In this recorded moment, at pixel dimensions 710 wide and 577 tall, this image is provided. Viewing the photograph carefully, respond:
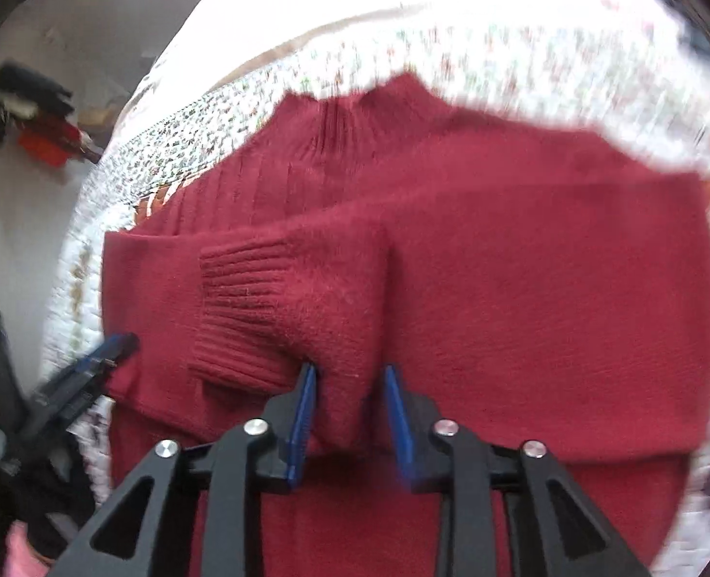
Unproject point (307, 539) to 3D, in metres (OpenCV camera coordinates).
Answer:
(-0.027, 0.144, 0.125)

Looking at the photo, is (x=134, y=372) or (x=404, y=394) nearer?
(x=404, y=394)

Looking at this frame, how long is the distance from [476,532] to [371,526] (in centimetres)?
10.7

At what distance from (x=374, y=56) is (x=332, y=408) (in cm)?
28.5

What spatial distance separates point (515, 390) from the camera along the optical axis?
10.8 cm

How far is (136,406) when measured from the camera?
0.561 ft

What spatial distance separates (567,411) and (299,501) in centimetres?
14.4

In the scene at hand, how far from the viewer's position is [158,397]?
0.551 feet

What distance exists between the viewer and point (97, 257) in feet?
0.93

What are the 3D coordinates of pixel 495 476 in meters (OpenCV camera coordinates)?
(0.039, 0.051, 0.063)

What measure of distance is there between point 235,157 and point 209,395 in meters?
0.18

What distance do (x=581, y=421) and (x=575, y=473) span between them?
2.6cm

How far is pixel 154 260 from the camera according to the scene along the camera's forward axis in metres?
0.20

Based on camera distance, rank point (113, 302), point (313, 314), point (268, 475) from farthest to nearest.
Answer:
1. point (113, 302)
2. point (313, 314)
3. point (268, 475)

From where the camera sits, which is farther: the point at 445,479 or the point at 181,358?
the point at 181,358

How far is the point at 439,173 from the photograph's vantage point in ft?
0.49

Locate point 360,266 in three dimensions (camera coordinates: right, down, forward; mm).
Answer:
(2, -9, 128)

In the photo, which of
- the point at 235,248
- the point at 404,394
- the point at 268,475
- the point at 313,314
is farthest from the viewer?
the point at 235,248

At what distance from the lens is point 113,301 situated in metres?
0.21

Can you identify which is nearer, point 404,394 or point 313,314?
point 404,394

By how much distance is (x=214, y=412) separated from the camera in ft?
0.49

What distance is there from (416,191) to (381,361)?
0.09 metres

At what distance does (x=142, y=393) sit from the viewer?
6.80 inches
